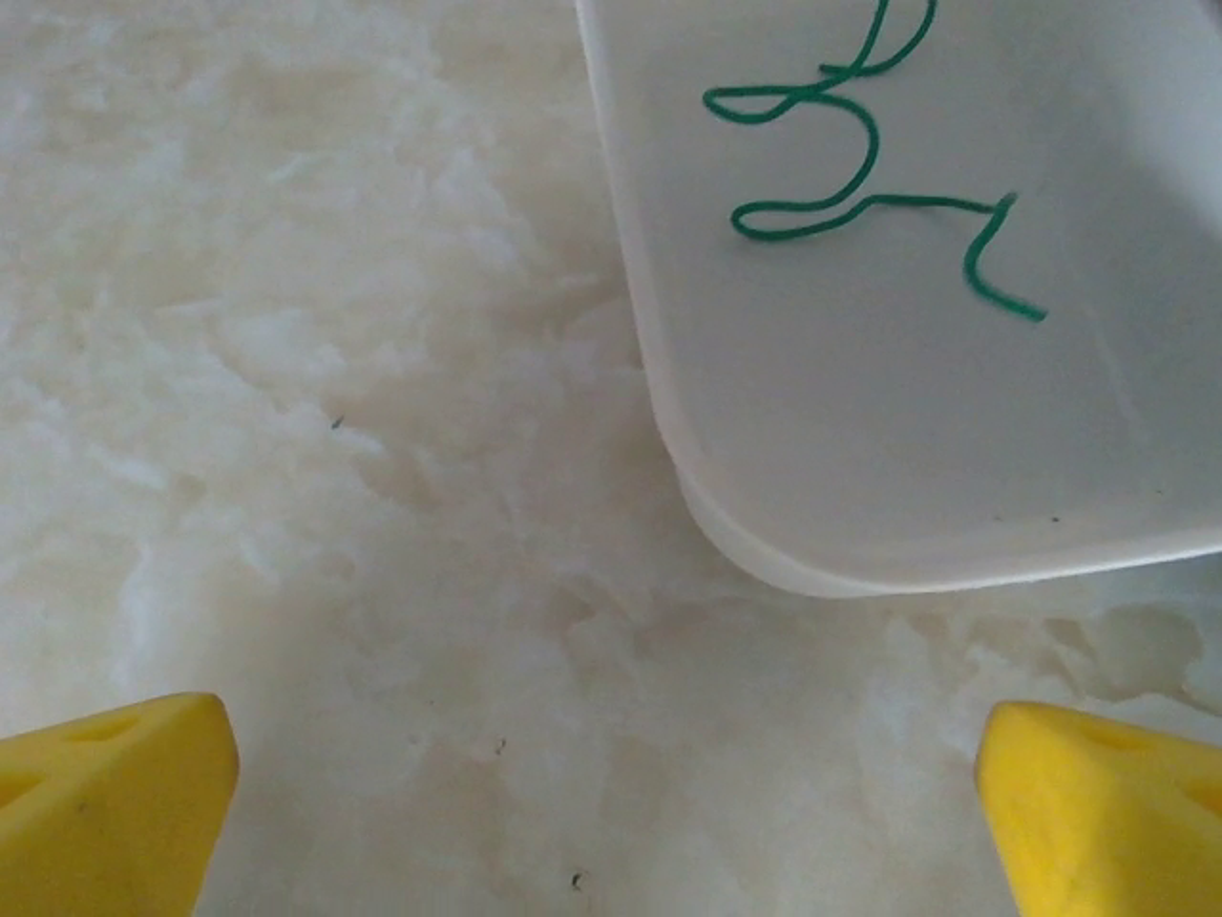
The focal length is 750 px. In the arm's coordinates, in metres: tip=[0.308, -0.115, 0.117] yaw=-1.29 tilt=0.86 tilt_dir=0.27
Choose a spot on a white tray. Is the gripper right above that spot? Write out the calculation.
White tray: pixel (875, 434)
Where the gripper would land: (598, 765)
Offset right in the image: about 0.081 m
Offset up in the image: about 0.091 m
Image right, in the arm's axes = (cos(yaw), sin(yaw)) = (cos(-1.29), sin(-1.29)) = (0.277, -0.961)
Image up, in the arm's axes = (-sin(yaw), cos(yaw)) = (0.961, 0.277)
Move = offset right * image right + offset up * image up = 0.081 * (0.277, -0.961) + 0.091 * (0.961, 0.277) = (0.110, -0.053) m
Goal = tip + move = (0.308, -0.115) + (0.110, -0.053) = (0.418, -0.168) m
Distance to move = sqrt(0.110^2 + (-0.053)^2) = 0.122 m
Lined up (within 0.02 m)? 0.122 >= 0.02, so no
